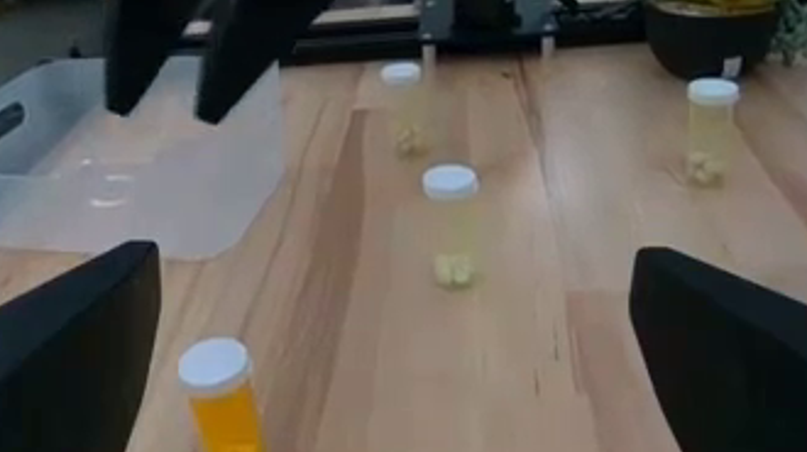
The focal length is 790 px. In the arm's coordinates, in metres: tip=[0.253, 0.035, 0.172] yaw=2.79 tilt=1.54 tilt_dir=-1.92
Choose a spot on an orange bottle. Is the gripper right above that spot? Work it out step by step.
Orange bottle: at (223, 416)
Where the gripper would land: below the image
Gap right in the image ≈ -0.069 m
Gap up in the image ≈ 0.140 m
Image right, in the arm's axes = (cos(yaw), sin(yaw)) = (cos(2.79), sin(2.79)) = (-0.939, 0.344)
Image up, in the arm's axes = (-sin(yaw), cos(yaw)) = (-0.344, -0.939)
Move = gap right * image right + gap up * image up = -0.069 * (-0.939, 0.344) + 0.140 * (-0.344, -0.939) = (0.017, -0.155) m
Target = tip + move = (0.253, 0.035) + (0.017, -0.155) = (0.270, -0.120) m
Distance to move = sqrt(0.017^2 + (-0.155)^2) = 0.156 m
Lined up (within 0.02 m)? 0.156 >= 0.02, so no
